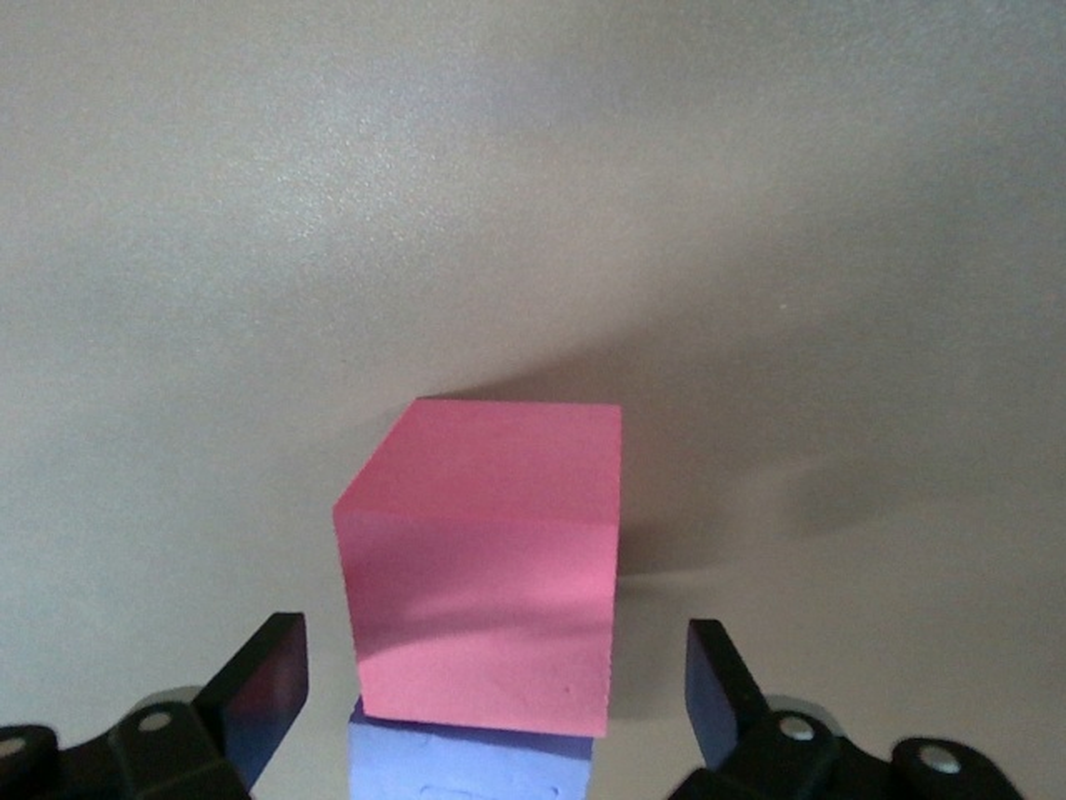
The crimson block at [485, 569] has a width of 58mm.
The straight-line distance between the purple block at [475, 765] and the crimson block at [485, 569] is 62mm.
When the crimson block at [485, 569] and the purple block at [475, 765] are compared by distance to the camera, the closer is the crimson block.
